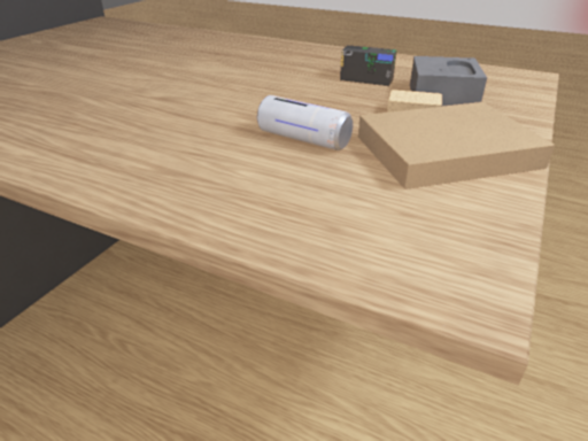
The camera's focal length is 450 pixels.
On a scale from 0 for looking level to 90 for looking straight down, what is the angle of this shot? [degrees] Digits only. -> 35
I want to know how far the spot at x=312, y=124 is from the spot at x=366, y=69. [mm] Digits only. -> 304
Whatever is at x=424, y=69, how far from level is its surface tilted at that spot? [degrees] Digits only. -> 1
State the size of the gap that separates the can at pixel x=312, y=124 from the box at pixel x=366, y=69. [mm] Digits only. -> 239
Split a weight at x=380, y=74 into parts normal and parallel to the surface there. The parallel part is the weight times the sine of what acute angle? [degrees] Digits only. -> 90
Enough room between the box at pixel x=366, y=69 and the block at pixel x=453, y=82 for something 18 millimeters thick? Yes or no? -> Yes.
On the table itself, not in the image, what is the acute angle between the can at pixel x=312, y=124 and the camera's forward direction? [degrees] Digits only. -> 58
